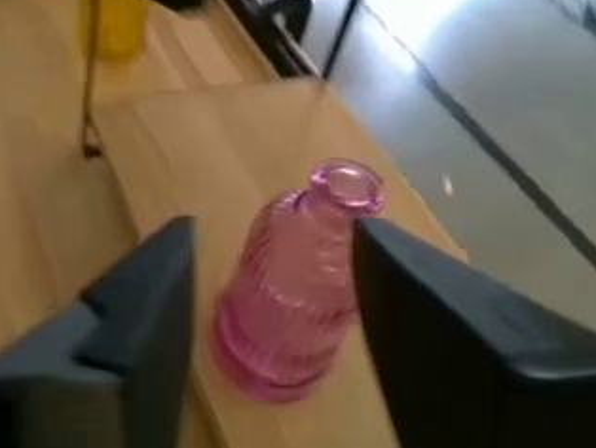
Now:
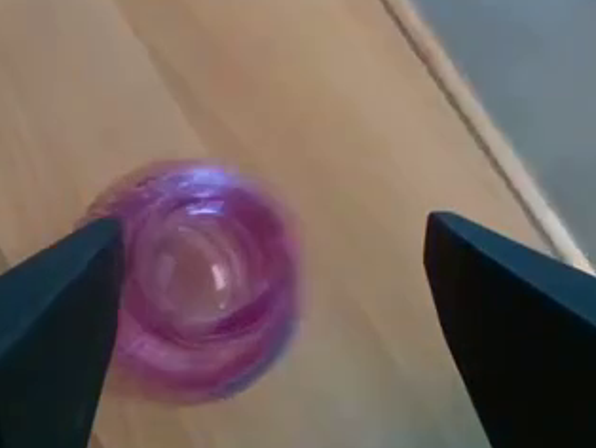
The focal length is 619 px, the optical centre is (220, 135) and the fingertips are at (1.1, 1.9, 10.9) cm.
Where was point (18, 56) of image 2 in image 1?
[182, 180]
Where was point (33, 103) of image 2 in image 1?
[188, 206]
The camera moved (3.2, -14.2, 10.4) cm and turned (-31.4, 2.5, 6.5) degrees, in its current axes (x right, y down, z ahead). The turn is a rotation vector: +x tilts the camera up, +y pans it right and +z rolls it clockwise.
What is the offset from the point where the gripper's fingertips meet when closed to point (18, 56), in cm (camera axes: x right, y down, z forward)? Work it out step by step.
Same point in image 1: (182, 180)
Lens distortion: small
With the camera's turn undone = (182, 180) rotated by (31.4, -2.5, -6.5) degrees = (133, -177)
Shift in y = -177 - 56 = -233 px
Pixels from centre = -177 - 135 = -312 px
Depth = (focal length * move down - pixels from centre * move ahead) / shift = (619 * (-14.2) - (-312) * 10.4) / (-233) = (-8789.8 - (-3244.8)) / (-233) = -5545 / (-233) = 23.8 cm
Right of the camera = (x - centre x) * depth / focal length = (18 - 220) * 23.8 / 619 = -7.8 cm
Down from the camera = (y - centre y) * depth / focal length = (56 - 135) * 23.8 / 619 = -3.0 cm
From the fingertips = (right, down, depth) - fingertips = (-7.8, -3.0, 23.8) - (1.1, 1.9, 10.9) = (-8.9, -4.9, 12.9) cm
Is that point where the fingertips would close? no
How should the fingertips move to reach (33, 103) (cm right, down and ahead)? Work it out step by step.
Same point in image 1: (188, 206)
Lens distortion: small
With the camera's turn undone = (188, 206) rotated by (31.4, -2.5, -6.5) degrees = (144, -146)
Shift in y = -146 - 103 = -249 px
Pixels from centre = -146 - 135 = -281 px
Depth = (focal length * move down - pixels from centre * move ahead) / shift = (619 * (-14.2) - (-281) * 10.4) / (-249) = (-8789.8 - (-2922.4)) / (-249) = -5867.4 / (-249) = 23.6 cm
Right of the camera = (x - centre x) * depth / focal length = (33 - 220) * 23.6 / 619 = -7.1 cm
Down from the camera = (y - centre y) * depth / focal length = (103 - 135) * 23.6 / 619 = -1.2 cm
From the fingertips = (right, down, depth) - fingertips = (-7.1, -1.2, 23.6) - (1.1, 1.9, 10.9) = (-8.2, -3.1, 12.7) cm
Is that point where the fingertips would close? no
